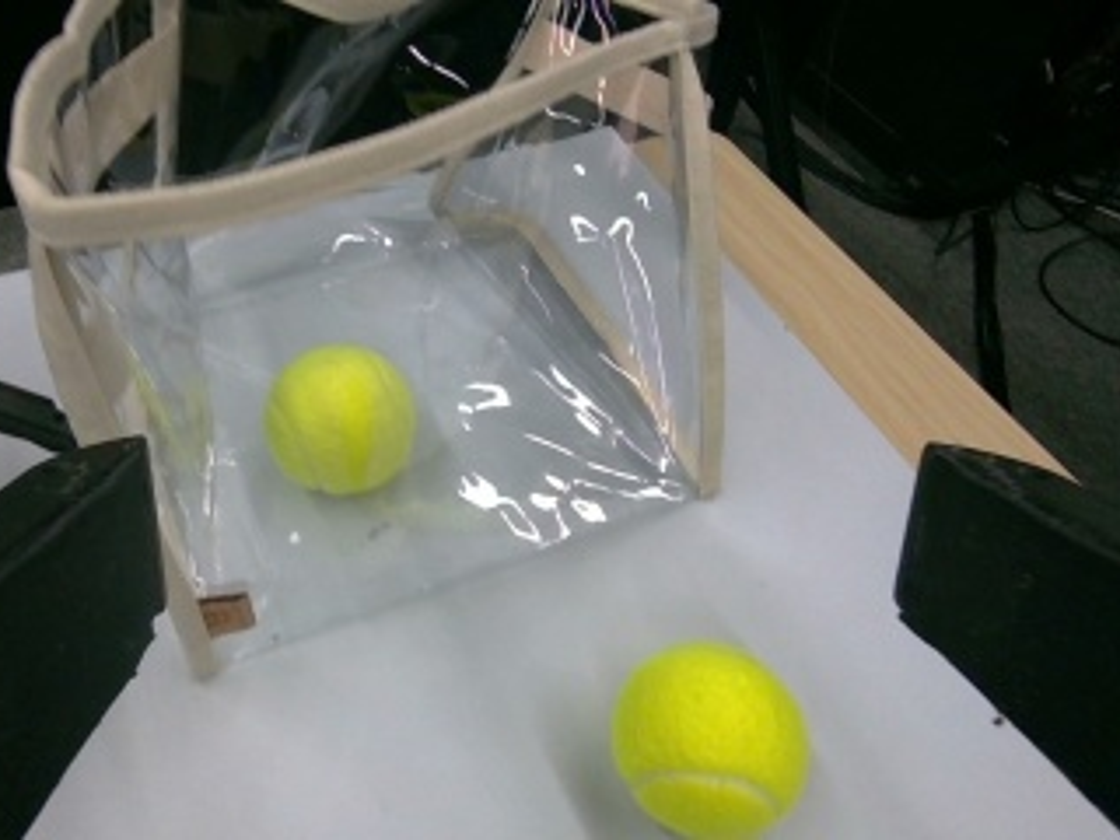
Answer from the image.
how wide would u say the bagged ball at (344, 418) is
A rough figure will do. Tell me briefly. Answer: Around 6cm, I'd say.
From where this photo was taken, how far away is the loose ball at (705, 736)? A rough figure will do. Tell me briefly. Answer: Maybe 25cm.
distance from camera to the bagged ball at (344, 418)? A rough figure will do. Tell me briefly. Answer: It's roughly 31cm from the lens.
